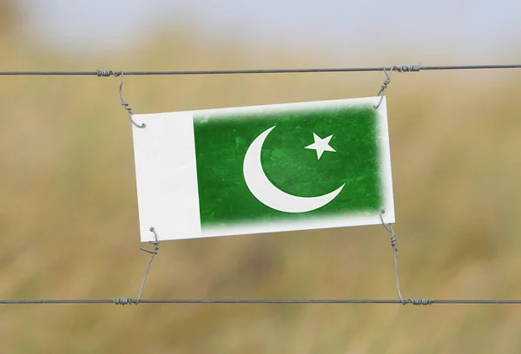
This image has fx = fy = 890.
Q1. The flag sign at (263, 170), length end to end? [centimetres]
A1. Somewhere around 20.0 centimetres.

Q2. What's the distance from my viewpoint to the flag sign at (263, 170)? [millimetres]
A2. I'd say 714 millimetres.

